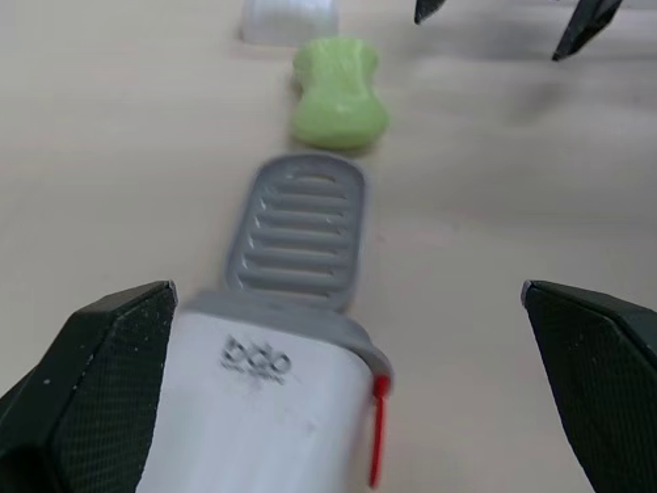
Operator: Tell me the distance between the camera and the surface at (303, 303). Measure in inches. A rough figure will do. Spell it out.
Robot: seven inches
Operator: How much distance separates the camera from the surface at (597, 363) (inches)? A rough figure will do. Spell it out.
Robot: three inches
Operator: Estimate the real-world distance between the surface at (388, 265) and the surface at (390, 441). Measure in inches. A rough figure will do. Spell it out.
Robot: three inches
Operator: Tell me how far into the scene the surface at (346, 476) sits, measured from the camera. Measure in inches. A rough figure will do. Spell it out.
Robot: five inches
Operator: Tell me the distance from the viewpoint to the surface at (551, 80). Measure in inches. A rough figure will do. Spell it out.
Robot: twelve inches
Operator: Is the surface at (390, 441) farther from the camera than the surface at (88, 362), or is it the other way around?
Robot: the surface at (390, 441)
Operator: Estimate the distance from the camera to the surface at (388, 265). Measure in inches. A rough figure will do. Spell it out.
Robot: eight inches
